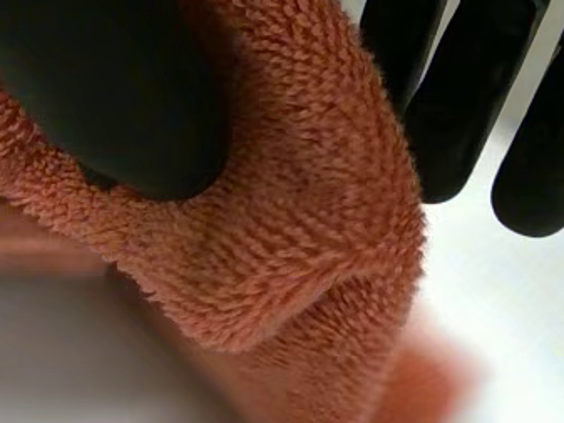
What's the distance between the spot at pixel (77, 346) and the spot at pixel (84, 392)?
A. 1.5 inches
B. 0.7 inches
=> B. 0.7 inches
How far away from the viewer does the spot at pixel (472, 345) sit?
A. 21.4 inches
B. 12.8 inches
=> B. 12.8 inches
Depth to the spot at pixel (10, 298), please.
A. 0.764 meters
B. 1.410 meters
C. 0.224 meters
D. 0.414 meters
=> C. 0.224 meters
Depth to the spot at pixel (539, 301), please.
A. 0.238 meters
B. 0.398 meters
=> B. 0.398 meters
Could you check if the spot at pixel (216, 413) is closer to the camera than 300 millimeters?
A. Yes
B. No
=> A. Yes
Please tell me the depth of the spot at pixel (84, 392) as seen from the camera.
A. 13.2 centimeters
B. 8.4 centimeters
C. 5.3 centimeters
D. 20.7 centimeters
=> D. 20.7 centimeters
